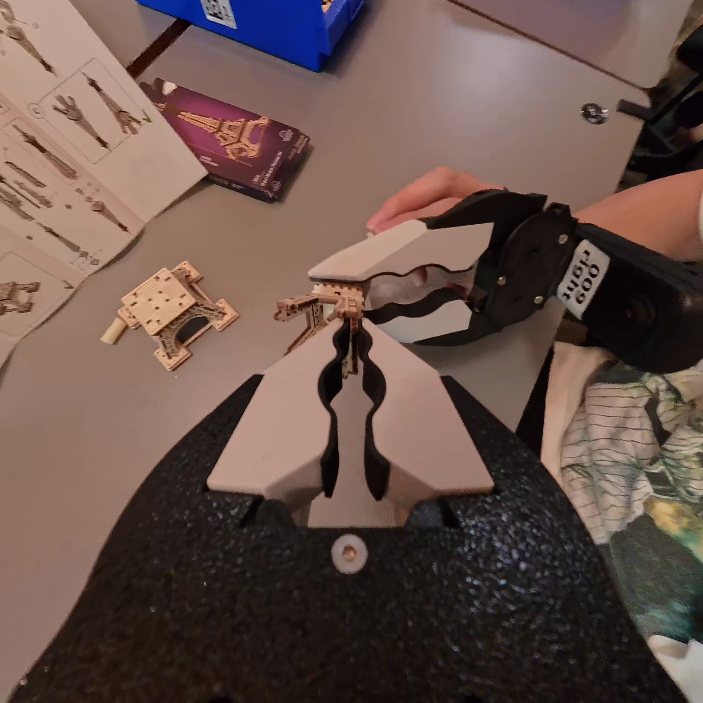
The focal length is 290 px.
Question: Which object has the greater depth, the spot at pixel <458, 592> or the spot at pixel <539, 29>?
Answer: the spot at pixel <539, 29>

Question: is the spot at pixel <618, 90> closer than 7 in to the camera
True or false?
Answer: false

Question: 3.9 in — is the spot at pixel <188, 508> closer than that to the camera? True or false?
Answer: true

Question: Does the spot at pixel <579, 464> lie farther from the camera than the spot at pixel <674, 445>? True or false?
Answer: true

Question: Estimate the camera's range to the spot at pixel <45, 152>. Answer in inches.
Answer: 10 in

